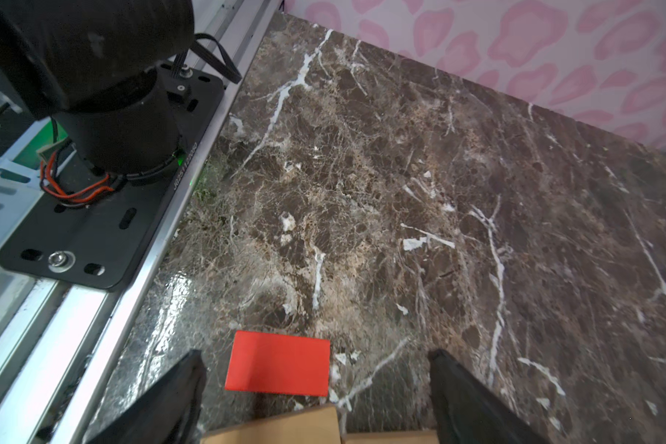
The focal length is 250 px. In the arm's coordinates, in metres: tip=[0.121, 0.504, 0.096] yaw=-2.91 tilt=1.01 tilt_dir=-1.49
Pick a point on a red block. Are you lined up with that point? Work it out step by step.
Red block: pixel (278, 363)
Going straight down, the gripper lands at: (290, 369)
Error right in the image ≈ -0.007 m
Error up in the image ≈ 0.003 m
Image right, in the arm's axes = (cos(yaw), sin(yaw)) = (cos(-2.91), sin(-2.91)) = (-0.973, -0.230)
Image up, in the arm's axes = (-sin(yaw), cos(yaw)) = (0.230, -0.973)
Move = error right × image right + error up × image up = -0.007 × (-0.973, -0.230) + 0.003 × (0.230, -0.973) = (0.008, -0.001) m
New position = tip + move = (0.121, 0.504) + (0.008, -0.001) = (0.129, 0.503) m
Distance to move = √(0.008² + (-0.001)²) = 0.008 m
Lined up (within 0.02 m)? 0.008 < 0.02, so yes
